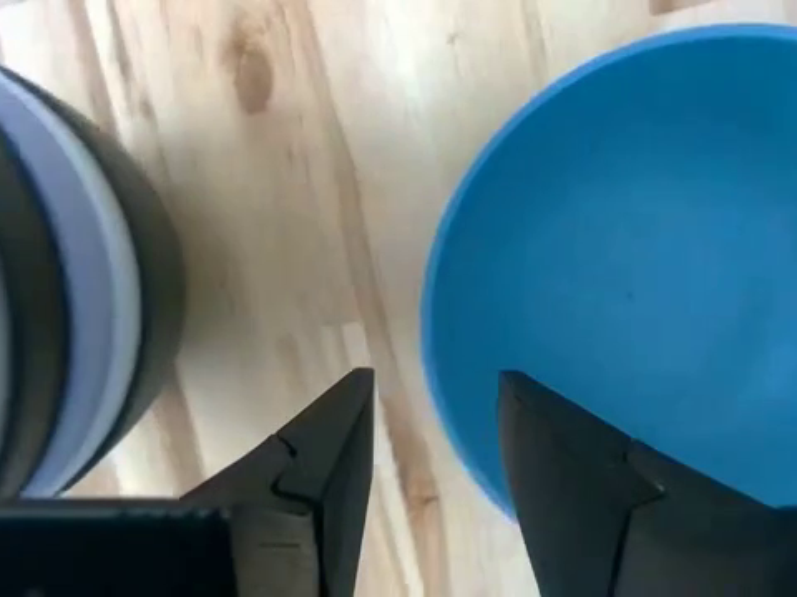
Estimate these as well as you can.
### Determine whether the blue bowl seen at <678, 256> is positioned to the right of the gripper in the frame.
yes

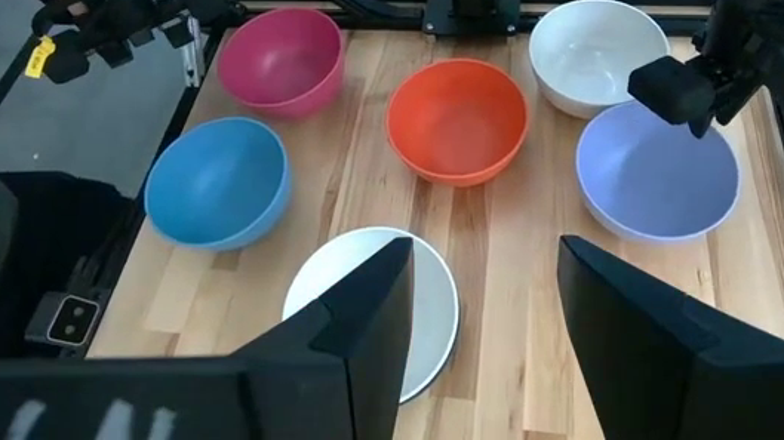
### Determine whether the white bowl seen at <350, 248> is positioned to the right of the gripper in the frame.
no

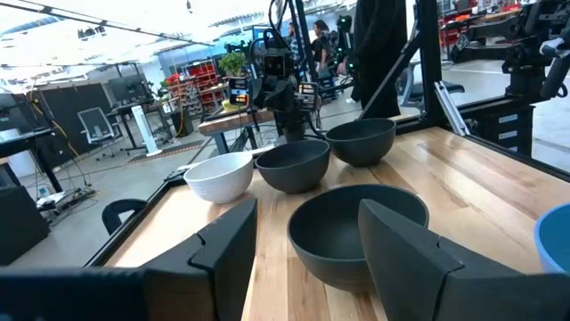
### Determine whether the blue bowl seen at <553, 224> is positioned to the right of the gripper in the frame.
yes

